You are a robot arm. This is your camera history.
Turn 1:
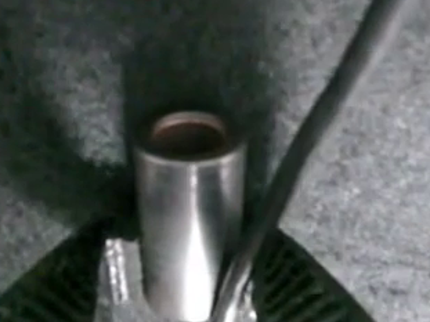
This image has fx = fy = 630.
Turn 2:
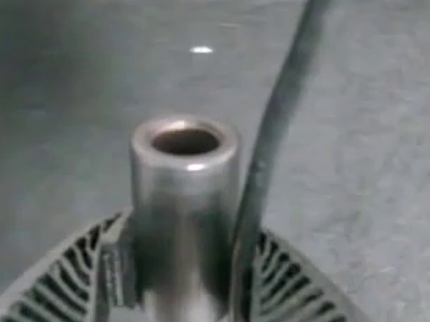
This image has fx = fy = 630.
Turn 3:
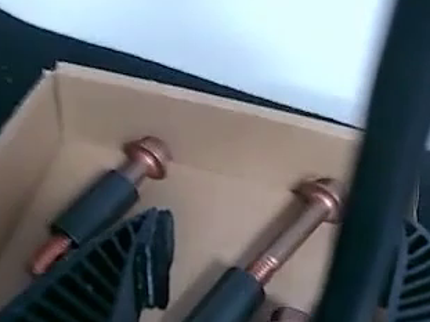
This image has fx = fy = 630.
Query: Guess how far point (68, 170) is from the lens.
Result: 279 mm.
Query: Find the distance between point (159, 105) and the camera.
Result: 257 mm.
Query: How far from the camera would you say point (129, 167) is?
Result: 268 mm.
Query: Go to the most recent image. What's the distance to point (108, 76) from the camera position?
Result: 250 mm.
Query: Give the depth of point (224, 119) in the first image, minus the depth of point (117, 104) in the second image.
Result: -127 mm.
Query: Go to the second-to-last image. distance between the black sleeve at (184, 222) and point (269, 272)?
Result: 17 mm.
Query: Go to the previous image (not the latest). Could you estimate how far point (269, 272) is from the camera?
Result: 113 mm.
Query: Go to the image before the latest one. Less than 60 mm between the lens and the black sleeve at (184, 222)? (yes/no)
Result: No.
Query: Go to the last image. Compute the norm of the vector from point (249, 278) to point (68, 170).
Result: 96 mm.
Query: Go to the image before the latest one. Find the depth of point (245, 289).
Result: 118 mm.
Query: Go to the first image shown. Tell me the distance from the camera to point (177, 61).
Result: 124 mm.
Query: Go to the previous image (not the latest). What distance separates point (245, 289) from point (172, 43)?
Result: 151 mm.
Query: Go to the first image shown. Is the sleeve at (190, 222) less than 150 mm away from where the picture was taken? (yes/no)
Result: Yes.
